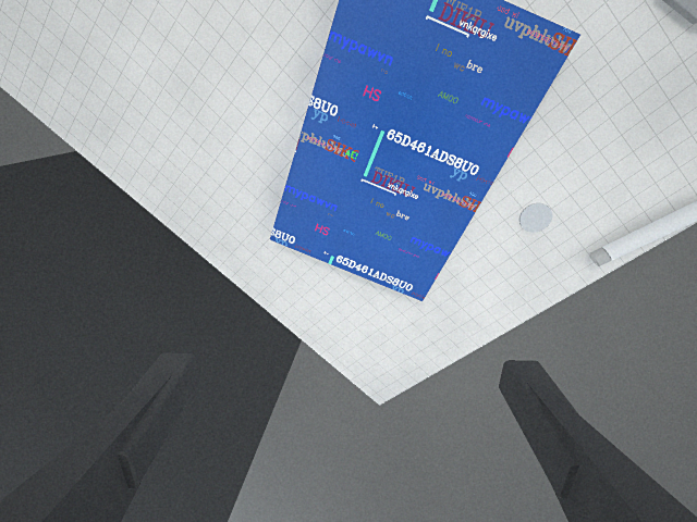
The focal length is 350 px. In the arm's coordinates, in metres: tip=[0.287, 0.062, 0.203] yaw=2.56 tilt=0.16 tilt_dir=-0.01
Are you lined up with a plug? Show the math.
Plug: pixel (685, 9)
Spot straight below the gripper: (383, 197)
Offset right in the image: about 0.172 m
Offset up in the image: about 0.123 m
Image right, in the arm's axes = (cos(yaw), sin(yaw)) = (cos(2.56), sin(2.56)) = (-0.836, 0.549)
Image up, in the arm's axes = (-sin(yaw), cos(yaw)) = (-0.549, -0.836)
Move = offset right * image right + offset up * image up = 0.172 * (-0.836, 0.549) + 0.123 * (-0.549, -0.836) = (-0.211, -0.008) m
Target = tip + move = (0.287, 0.062) + (-0.211, -0.008) = (0.076, 0.054) m
Distance to move = sqrt((-0.211)^2 + (-0.008)^2) = 0.211 m
Lined up (within 0.02 m)? 0.211 >= 0.02, so no
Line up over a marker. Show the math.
Marker: pixel (645, 235)
Spot straight below the gripper: (383, 197)
Offset right in the image: about 0.199 m
Offset up in the image: about -0.019 m
Image right, in the arm's axes = (cos(yaw), sin(yaw)) = (cos(2.56), sin(2.56)) = (-0.836, 0.549)
Image up, in the arm's axes = (-sin(yaw), cos(yaw)) = (-0.549, -0.836)
Move = offset right * image right + offset up * image up = 0.199 * (-0.836, 0.549) + (-0.019) * (-0.549, -0.836) = (-0.156, 0.125) m
Target = tip + move = (0.287, 0.062) + (-0.156, 0.125) = (0.131, 0.187) m
Distance to move = sqrt((-0.156)^2 + 0.125^2) = 0.200 m
Lined up already (within 0.02 m)? 0.200 >= 0.02, so no
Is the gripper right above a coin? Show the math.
Coin: pixel (536, 218)
Spot straight below the gripper: (383, 197)
Offset right in the image: about 0.123 m
Offset up in the image: about -0.014 m
Image right, in the arm's axes = (cos(yaw), sin(yaw)) = (cos(2.56), sin(2.56)) = (-0.836, 0.549)
Image up, in the arm's axes = (-sin(yaw), cos(yaw)) = (-0.549, -0.836)
Move = offset right * image right + offset up * image up = 0.123 * (-0.836, 0.549) + (-0.014) * (-0.549, -0.836) = (-0.095, 0.079) m
Target = tip + move = (0.287, 0.062) + (-0.095, 0.079) = (0.192, 0.141) m
Distance to move = sqrt((-0.095)^2 + 0.079^2) = 0.124 m
Lined up (within 0.02 m)? 0.124 >= 0.02, so no
